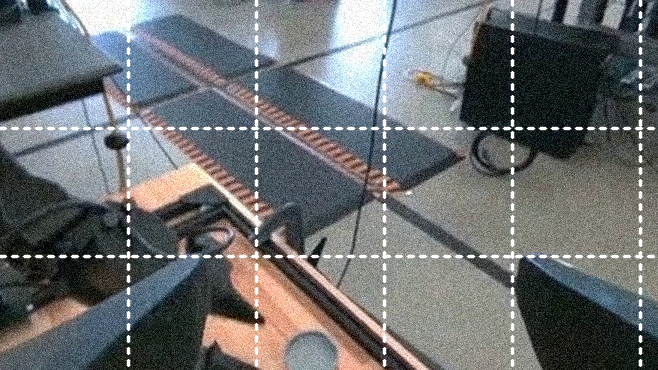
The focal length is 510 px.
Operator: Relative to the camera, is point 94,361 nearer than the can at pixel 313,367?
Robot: Yes.
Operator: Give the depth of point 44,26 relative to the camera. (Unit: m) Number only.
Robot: 1.208
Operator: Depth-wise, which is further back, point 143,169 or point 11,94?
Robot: point 143,169
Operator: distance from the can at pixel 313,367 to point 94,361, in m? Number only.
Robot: 0.529
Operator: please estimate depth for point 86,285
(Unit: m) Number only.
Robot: 0.437
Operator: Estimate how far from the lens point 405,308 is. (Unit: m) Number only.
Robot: 1.766
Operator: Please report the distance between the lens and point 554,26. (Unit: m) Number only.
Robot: 2.378
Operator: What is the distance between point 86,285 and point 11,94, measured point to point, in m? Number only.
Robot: 0.655
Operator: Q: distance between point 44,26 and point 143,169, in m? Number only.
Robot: 1.274
